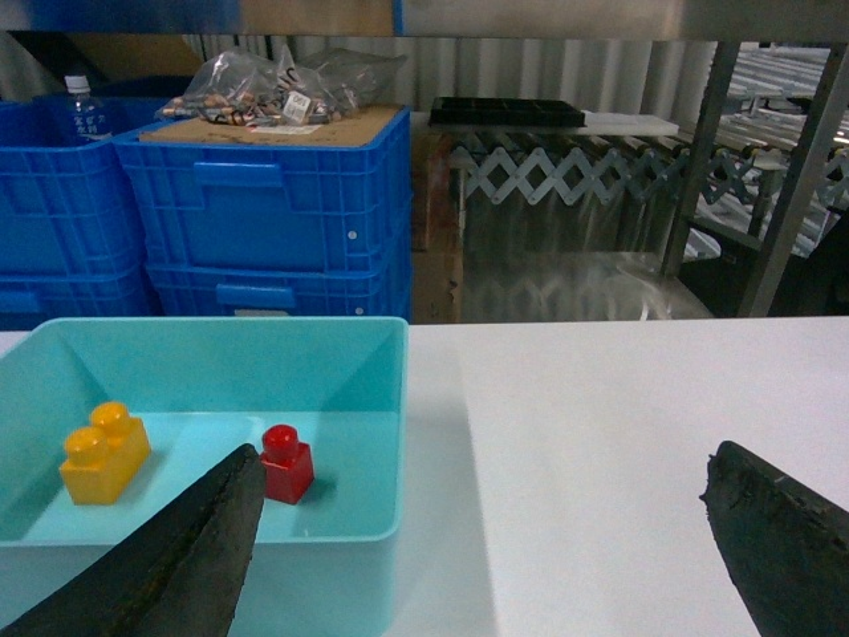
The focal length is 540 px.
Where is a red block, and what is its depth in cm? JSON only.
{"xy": [285, 462], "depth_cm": 39.3}
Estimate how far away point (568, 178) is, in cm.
154.9
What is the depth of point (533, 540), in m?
0.39
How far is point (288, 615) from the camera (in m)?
0.30
